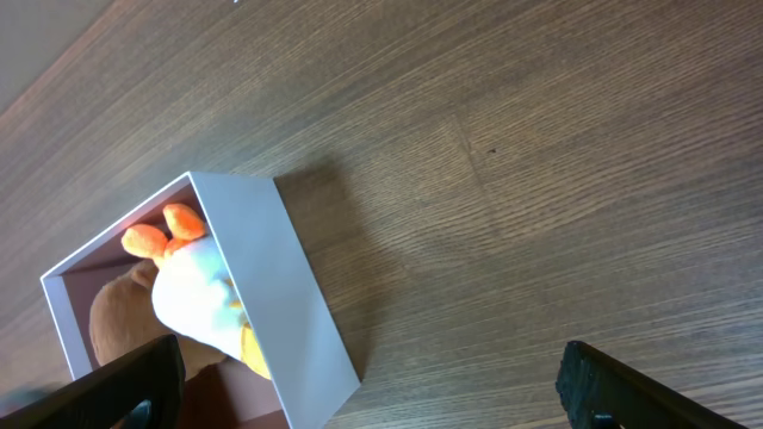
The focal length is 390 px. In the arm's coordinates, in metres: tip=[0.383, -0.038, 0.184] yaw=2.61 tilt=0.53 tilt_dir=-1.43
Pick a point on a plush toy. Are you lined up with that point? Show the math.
Plush toy: at (197, 304)
Spot straight below the gripper: (472, 256)
Offset right in the picture ≈ -0.190 m
Offset up in the picture ≈ -0.038 m
Picture right, in the arm's axes = (cos(yaw), sin(yaw)) = (cos(2.61), sin(2.61)) = (-0.862, 0.507)
Picture up, in the arm's axes = (-sin(yaw), cos(yaw)) = (-0.507, -0.862)
Move = offset right × picture right + offset up × picture up = -0.190 × (-0.862, 0.507) + (-0.038) × (-0.507, -0.862) = (0.183, -0.064) m
Target = tip + move = (0.383, -0.038) + (0.183, -0.064) = (0.566, -0.102) m
Distance to move = √(0.183² + (-0.064)²) = 0.194 m
Lined up (within 0.02 m)? 0.194 ≥ 0.02, so no
